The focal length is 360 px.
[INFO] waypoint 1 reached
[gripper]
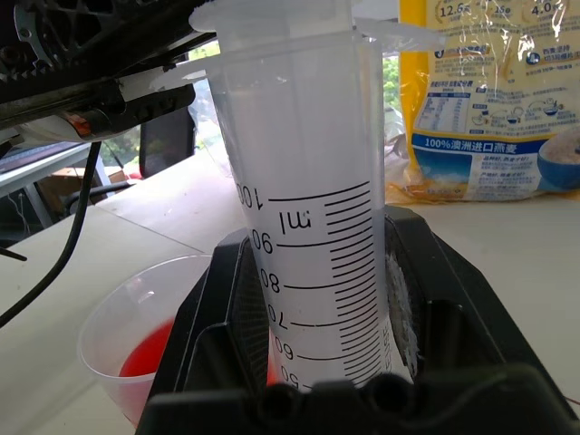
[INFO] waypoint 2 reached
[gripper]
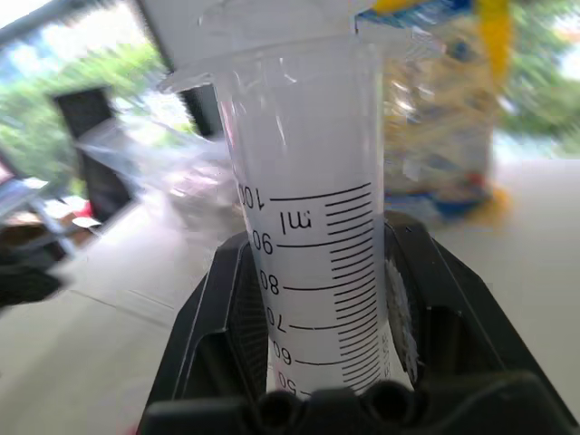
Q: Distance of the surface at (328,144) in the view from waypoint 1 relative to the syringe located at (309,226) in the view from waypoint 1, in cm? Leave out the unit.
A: 1.7
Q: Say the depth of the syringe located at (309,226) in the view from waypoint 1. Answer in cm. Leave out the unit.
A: 7.4
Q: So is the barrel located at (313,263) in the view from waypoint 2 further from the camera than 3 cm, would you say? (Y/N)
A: Y.
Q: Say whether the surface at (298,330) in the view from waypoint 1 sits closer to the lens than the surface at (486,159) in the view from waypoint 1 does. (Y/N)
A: Y.
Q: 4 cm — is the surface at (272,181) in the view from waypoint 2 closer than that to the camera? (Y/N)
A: N.
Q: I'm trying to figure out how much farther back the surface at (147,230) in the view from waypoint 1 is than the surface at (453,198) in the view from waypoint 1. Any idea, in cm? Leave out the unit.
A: 8.0
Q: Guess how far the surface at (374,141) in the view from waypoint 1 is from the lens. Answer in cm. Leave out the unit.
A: 7.4
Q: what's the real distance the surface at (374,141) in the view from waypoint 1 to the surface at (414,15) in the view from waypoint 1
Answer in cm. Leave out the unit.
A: 33.2
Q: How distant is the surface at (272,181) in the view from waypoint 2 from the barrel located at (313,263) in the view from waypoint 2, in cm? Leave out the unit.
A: 1.9
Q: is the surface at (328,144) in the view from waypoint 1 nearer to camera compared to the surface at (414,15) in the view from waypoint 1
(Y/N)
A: Y.
